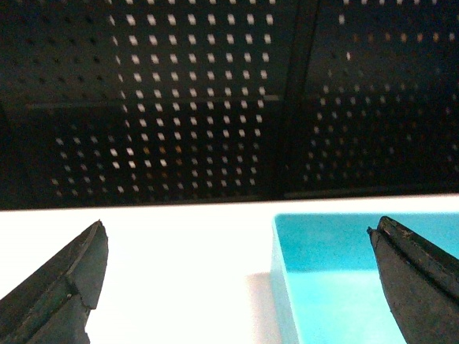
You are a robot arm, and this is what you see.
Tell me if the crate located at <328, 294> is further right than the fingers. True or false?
True

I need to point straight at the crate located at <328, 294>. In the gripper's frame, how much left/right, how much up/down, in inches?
Right: 4.8 in and down: 9.5 in

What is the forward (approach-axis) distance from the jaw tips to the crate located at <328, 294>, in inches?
6.2 in

